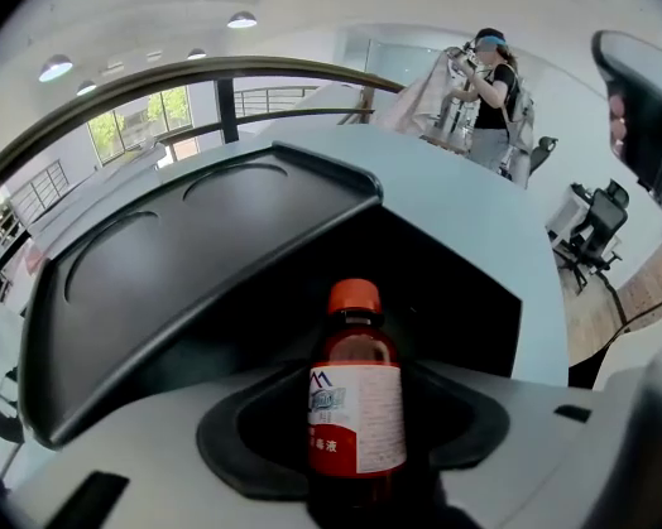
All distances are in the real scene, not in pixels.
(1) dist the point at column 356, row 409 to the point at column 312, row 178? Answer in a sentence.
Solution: The point at column 356, row 409 and the point at column 312, row 178 are 0.153 meters apart.
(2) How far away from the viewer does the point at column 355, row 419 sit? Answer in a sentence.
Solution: The point at column 355, row 419 has a depth from the camera of 0.063 meters.
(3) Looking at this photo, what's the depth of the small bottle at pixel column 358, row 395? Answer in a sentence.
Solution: From the viewpoint of this photo, the small bottle at pixel column 358, row 395 is 0.068 meters away.
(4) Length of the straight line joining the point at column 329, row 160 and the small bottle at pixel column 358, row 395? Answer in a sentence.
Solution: The Euclidean distance from the point at column 329, row 160 to the small bottle at pixel column 358, row 395 measures 0.166 meters.
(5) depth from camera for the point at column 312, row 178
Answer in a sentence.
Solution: From the viewpoint of this photo, the point at column 312, row 178 is 0.146 meters away.
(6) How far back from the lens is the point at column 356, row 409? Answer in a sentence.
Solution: The point at column 356, row 409 is at a depth of 0.065 meters.
